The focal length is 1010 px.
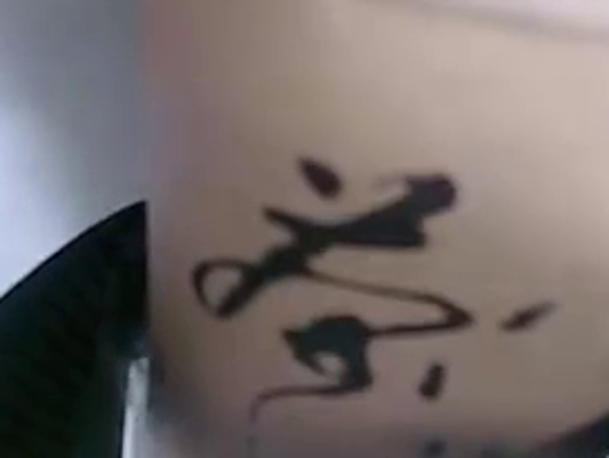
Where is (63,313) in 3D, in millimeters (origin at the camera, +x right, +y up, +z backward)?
(-26, -9, -110)

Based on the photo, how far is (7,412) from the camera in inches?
3.81

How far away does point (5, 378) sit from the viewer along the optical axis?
0.10 meters

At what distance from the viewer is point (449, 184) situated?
0.07m

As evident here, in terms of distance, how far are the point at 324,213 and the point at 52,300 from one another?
1.78 inches

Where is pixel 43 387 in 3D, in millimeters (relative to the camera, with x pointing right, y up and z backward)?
(-25, -15, -100)

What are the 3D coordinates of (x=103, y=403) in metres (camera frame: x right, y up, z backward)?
(-0.020, -0.017, -0.102)

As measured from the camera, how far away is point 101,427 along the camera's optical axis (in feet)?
0.33

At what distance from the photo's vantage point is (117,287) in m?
0.12

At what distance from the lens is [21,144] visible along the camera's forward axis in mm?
139

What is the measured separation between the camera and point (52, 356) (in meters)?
0.10

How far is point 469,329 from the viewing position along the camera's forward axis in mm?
83

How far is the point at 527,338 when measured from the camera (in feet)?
0.27

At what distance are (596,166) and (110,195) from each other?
0.09 metres
